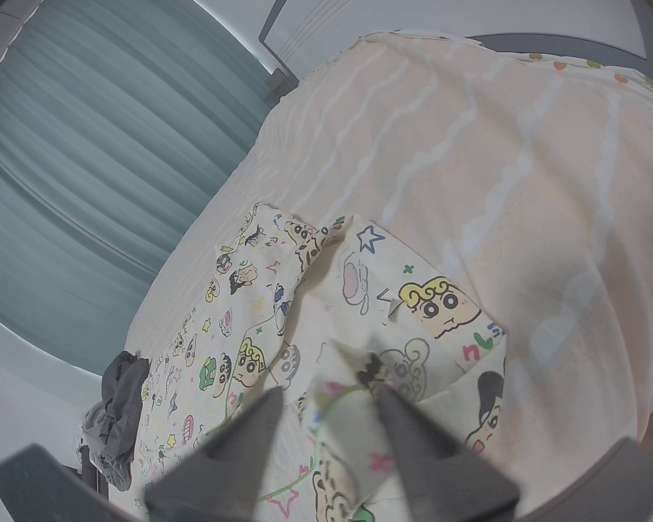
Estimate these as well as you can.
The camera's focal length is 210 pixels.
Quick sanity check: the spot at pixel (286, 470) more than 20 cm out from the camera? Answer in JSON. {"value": false}
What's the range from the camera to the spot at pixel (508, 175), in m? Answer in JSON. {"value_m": 0.124}
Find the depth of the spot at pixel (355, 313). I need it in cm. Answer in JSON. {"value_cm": 15.3}
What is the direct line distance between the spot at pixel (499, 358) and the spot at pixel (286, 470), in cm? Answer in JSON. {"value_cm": 14.0}
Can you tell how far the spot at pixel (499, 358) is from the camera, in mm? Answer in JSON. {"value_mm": 79}
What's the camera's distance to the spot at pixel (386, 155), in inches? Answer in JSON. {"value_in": 8.2}
